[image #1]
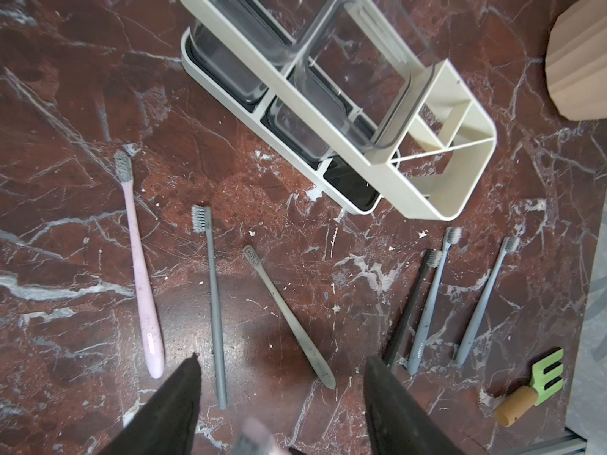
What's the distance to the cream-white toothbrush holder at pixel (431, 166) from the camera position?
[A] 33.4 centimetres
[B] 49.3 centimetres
A
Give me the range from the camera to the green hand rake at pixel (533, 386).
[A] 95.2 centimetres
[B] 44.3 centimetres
B
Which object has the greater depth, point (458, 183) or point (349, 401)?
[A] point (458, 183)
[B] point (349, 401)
B
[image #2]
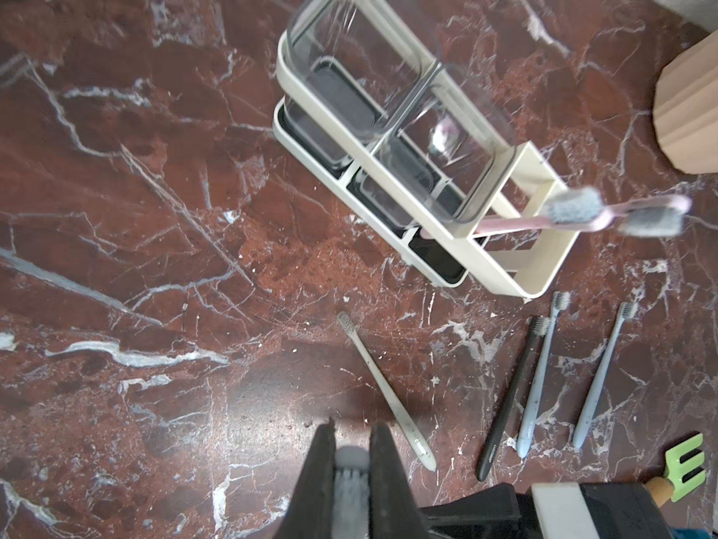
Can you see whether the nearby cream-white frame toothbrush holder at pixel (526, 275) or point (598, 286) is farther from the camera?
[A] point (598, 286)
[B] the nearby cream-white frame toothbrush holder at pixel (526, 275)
A
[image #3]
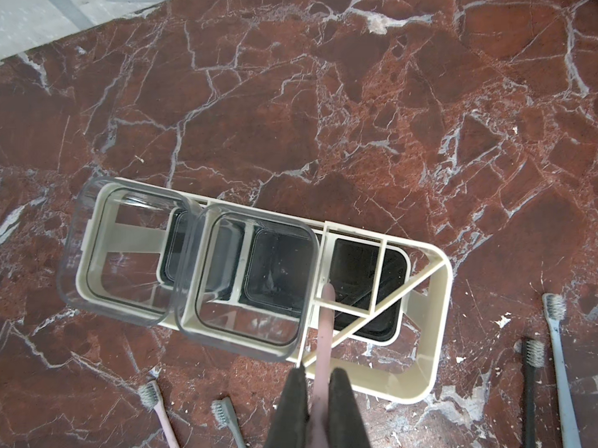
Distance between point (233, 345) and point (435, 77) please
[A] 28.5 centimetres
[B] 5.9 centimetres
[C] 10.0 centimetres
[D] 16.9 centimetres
A
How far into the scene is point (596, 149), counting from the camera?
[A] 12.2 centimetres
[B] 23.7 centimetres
B
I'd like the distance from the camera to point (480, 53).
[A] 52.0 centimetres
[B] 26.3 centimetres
B
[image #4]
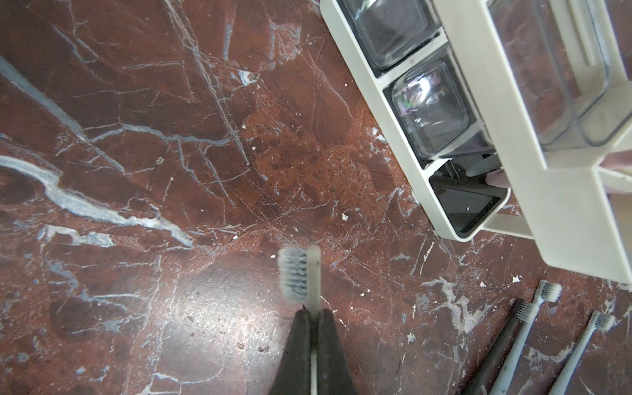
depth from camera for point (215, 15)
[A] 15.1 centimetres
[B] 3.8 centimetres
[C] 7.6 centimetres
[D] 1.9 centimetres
A
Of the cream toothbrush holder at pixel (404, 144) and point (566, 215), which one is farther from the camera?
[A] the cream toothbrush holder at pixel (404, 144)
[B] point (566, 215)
A
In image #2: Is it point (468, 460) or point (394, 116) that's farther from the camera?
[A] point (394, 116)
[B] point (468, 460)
B
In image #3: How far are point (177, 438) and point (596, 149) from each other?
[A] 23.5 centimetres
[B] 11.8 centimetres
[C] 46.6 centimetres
C
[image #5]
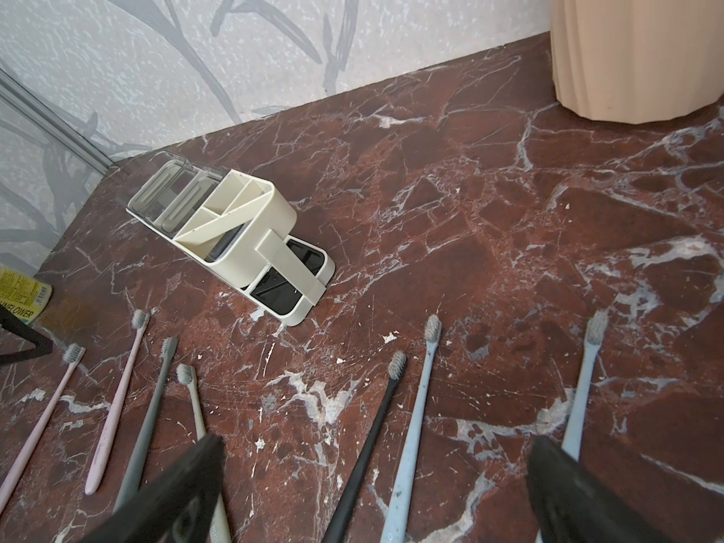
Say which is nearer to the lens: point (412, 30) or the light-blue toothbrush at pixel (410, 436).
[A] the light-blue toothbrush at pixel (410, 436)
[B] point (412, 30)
A
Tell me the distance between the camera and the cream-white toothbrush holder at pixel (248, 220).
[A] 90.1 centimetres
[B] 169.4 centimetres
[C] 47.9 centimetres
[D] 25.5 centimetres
D
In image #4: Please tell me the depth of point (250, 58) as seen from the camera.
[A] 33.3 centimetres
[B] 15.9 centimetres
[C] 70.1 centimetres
B
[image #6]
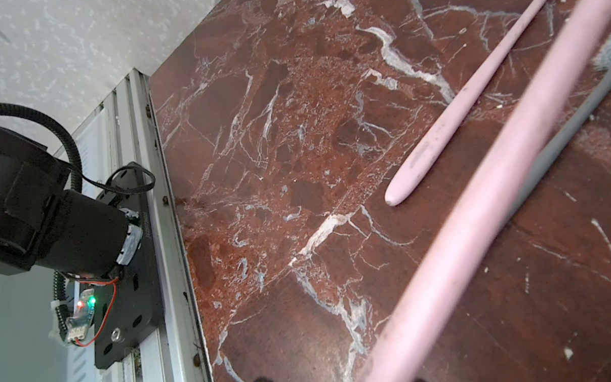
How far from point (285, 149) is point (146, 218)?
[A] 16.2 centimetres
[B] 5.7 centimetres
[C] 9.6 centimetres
A
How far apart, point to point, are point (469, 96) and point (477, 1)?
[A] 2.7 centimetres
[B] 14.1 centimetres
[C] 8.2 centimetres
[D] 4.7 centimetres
C
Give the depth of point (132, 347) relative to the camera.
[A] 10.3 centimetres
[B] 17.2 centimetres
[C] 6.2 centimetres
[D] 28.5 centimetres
D
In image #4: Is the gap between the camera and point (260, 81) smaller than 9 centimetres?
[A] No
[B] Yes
A
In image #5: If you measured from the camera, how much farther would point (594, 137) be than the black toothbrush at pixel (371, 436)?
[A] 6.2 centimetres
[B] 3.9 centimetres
A
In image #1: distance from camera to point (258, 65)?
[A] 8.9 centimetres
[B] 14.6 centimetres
B
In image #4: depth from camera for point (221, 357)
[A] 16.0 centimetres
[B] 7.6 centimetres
A
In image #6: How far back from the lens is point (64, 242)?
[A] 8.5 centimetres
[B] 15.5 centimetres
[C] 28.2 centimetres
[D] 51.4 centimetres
C
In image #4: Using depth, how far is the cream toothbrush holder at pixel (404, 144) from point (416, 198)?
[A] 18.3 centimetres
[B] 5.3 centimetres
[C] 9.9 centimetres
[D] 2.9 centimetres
B
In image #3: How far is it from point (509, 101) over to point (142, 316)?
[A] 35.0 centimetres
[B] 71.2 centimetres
A
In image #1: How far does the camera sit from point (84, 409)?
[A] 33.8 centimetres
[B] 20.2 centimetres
B
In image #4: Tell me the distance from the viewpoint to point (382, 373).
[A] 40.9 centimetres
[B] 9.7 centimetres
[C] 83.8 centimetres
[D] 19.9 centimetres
D
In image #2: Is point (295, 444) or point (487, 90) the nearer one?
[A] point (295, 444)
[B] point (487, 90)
A
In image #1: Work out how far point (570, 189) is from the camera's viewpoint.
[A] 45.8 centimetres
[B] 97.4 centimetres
A
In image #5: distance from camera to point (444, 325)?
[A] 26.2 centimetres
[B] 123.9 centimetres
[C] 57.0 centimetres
A
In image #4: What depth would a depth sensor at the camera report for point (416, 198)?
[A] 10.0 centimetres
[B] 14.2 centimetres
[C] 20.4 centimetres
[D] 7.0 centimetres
C
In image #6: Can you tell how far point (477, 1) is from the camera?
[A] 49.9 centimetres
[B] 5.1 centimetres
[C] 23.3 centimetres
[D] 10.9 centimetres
C
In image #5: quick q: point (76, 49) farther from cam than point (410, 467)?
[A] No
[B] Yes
B
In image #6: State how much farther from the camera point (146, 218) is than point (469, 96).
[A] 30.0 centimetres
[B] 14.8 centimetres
B
